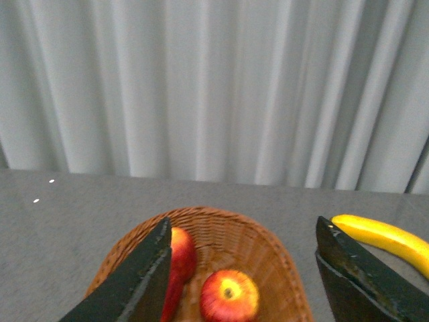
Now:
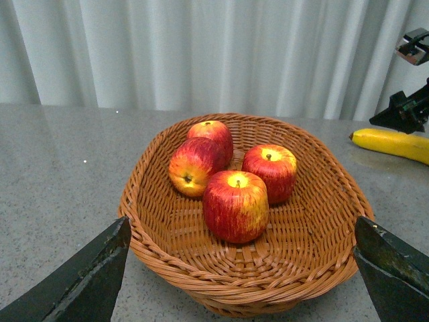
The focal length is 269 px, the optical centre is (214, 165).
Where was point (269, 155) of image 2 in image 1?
[228, 290]
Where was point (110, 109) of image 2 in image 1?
[82, 175]
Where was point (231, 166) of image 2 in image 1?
[195, 275]
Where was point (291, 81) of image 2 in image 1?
[270, 151]
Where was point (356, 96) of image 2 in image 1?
[338, 164]
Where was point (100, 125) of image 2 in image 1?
[66, 201]
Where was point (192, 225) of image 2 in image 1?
out of view
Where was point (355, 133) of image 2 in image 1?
[334, 218]
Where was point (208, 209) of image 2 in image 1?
out of view
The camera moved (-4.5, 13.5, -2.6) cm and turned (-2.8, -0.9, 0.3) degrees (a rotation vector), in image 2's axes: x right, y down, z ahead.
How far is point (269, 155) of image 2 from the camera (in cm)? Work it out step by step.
In image 1: (228, 290)
Lens distortion: small
Without the rotation = (228, 290) rotated by (2.8, 0.9, -0.3) degrees = (233, 274)
Shift in y = 274 − 155 = 119 px
Pixels from centre = 274 − 165 = 109 px
Depth = (focal length × move down − pixels from centre × move ahead) ÷ shift = (269 × 13.5 − 109 × (-2.6)) ÷ 119 = (3631.5 − (-283.4)) ÷ 119 = 3914.9 ÷ 119 = 32.9 cm
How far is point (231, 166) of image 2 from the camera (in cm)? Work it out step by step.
In image 1: (195, 275)
Lens distortion: small
Without the rotation = (195, 275) rotated by (2.8, 0.9, -0.3) degrees = (200, 260)
Shift in y = 260 − 166 = 94 px
Pixels from centre = 260 − 165 = 95 px
Depth = (focal length × move down − pixels from centre × move ahead) ÷ shift = (269 × 13.5 − 95 × (-2.6)) ÷ 94 = (3631.5 − (-247)) ÷ 94 = 3878.5 ÷ 94 = 41.3 cm
